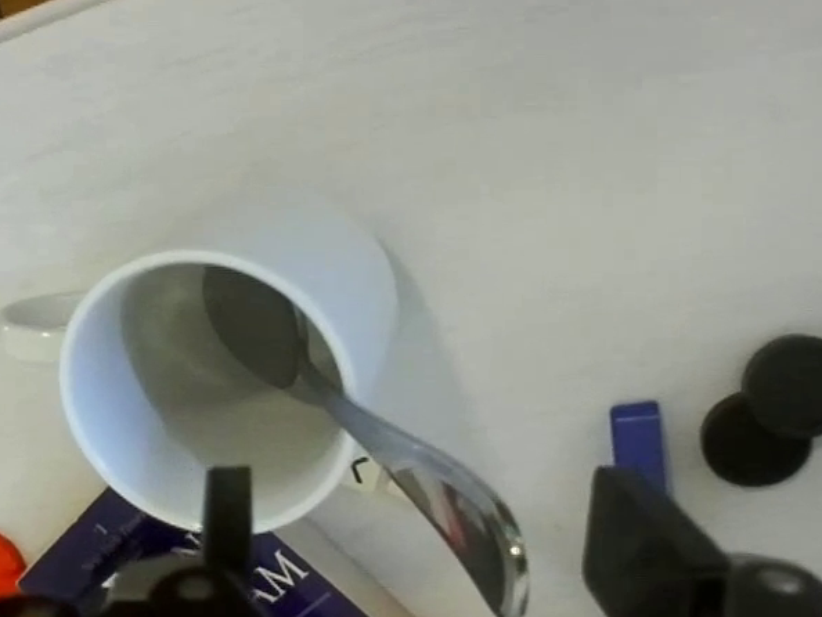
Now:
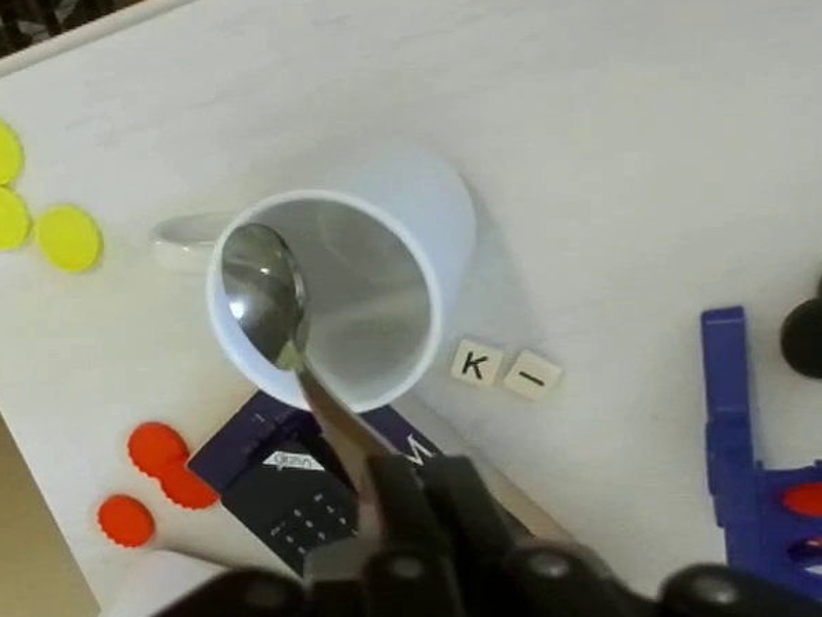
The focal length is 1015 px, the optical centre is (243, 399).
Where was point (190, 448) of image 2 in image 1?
[25, 562]
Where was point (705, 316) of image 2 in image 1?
[614, 412]
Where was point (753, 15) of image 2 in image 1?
[662, 63]
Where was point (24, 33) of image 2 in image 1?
out of view
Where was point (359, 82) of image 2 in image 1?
[211, 134]
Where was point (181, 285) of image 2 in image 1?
[10, 371]
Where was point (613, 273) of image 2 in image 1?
[510, 361]
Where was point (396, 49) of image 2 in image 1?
[254, 95]
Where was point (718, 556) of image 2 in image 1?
out of view
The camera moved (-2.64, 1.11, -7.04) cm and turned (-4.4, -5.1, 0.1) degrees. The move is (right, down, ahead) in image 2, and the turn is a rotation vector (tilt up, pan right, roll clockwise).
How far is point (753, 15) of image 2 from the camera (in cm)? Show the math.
Same point in image 1: (662, 63)
Lens distortion: small
With the camera's turn undone = (662, 63) rotated by (4.4, 5.1, -0.1) degrees = (786, -44)
Disparity in y = -44 - 15 = -59 px
Pixels from centre = -44 - 399 = -443 px
Depth = (focal length * move down - pixels from centre * move ahead) / disparity = (1015 * 1.11 - (-443) * (-7.04)) / (-59) = (1126.65 - 3118.72) / (-59) = -1992.07 / (-59) = 33.8 cm
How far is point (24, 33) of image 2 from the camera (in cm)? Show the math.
Same point in image 1: out of view, so can't triangulate
Depth ≈ 119.3 cm
